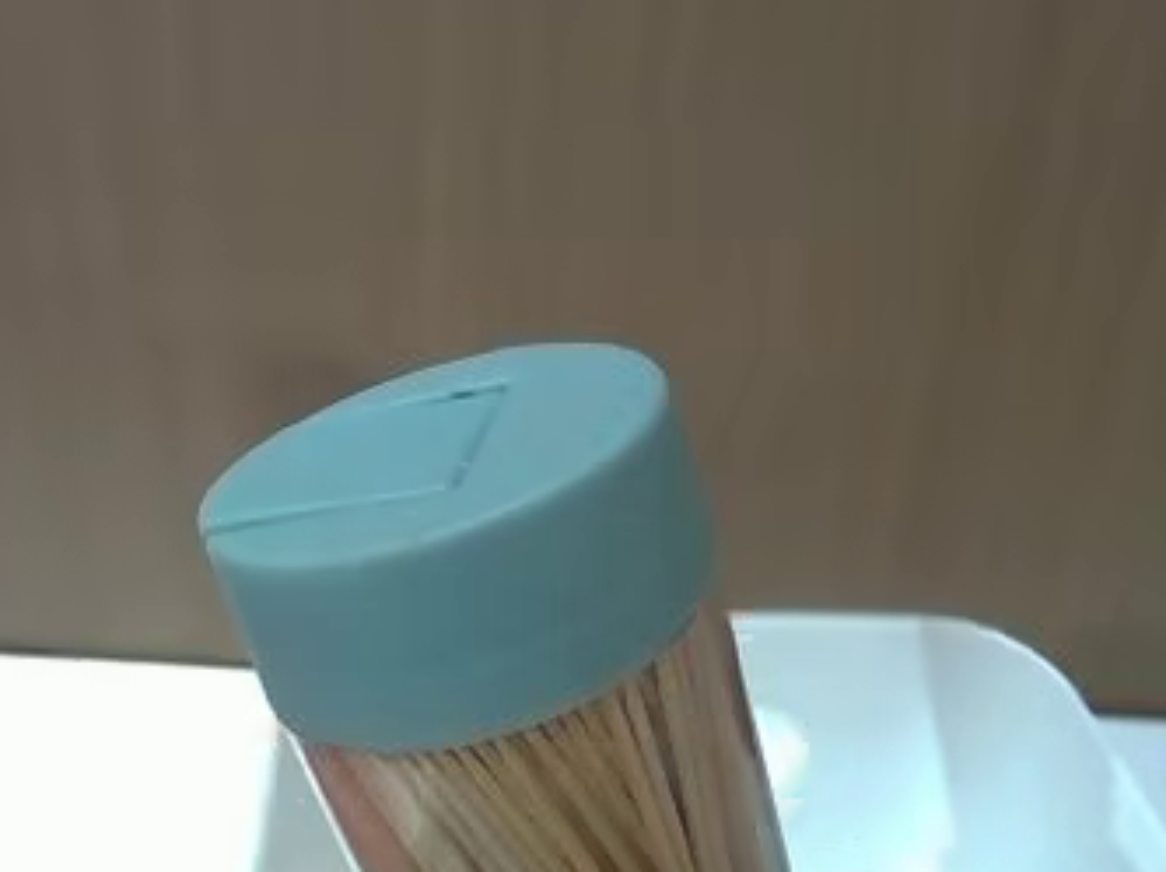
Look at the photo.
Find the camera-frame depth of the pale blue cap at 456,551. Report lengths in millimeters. 110 mm
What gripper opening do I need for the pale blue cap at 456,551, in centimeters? 4.2 cm
